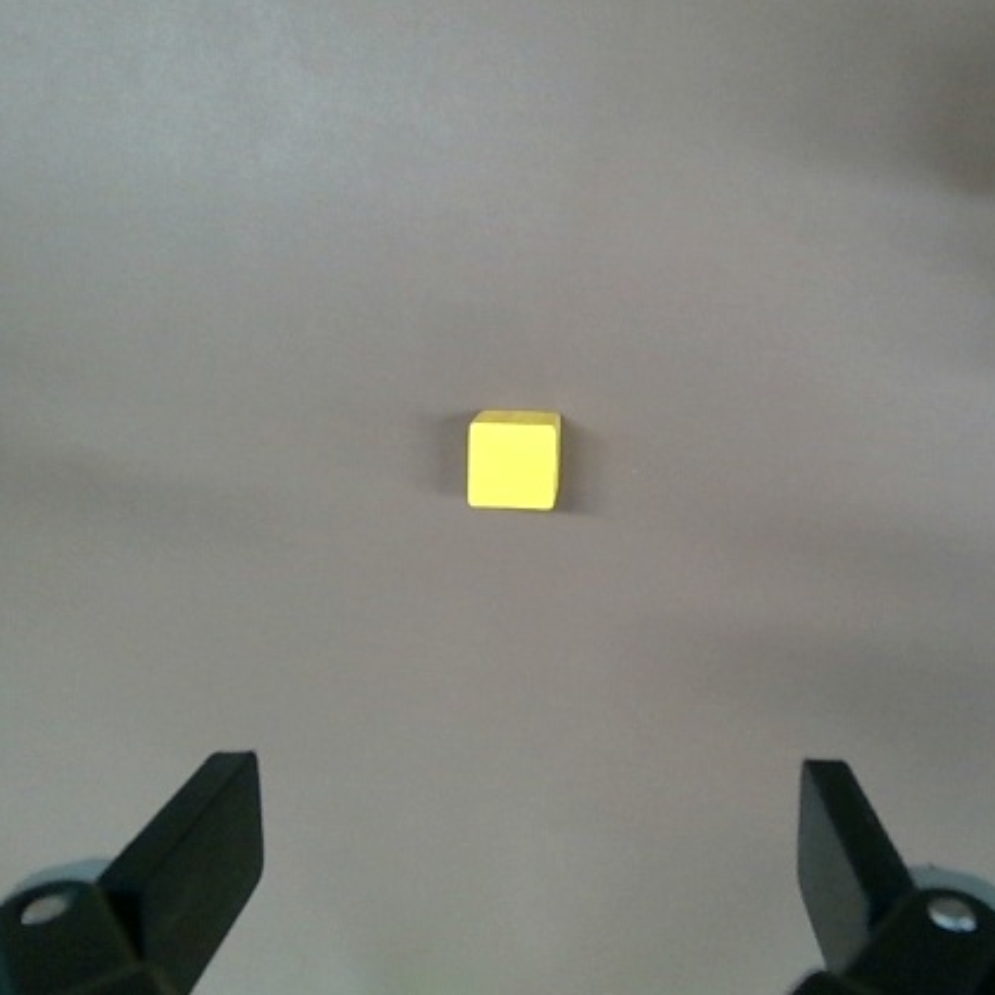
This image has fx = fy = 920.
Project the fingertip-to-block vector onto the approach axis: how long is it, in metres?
Close to 0.36 meters.
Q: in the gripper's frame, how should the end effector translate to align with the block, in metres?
Adjust 0.03 meters to the left and 0.01 meters up.
